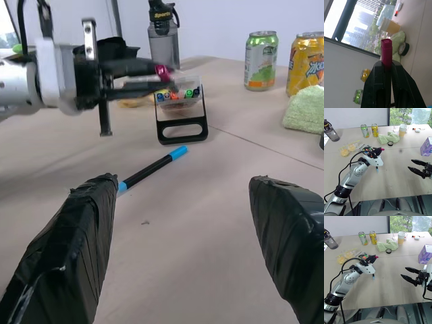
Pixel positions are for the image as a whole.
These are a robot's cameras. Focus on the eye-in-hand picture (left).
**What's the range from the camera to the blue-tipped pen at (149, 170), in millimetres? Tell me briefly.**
In this image, the depth of the blue-tipped pen at (149, 170) is roughly 345 mm.

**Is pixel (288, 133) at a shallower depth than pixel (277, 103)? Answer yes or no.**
Yes.

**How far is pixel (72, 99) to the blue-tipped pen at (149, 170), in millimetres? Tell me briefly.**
The segment joining pixel (72, 99) and the blue-tipped pen at (149, 170) has a length of 129 mm.

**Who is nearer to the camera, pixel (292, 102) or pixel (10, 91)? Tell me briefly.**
Between pixel (292, 102) and pixel (10, 91), the one more in the foreground is pixel (10, 91).

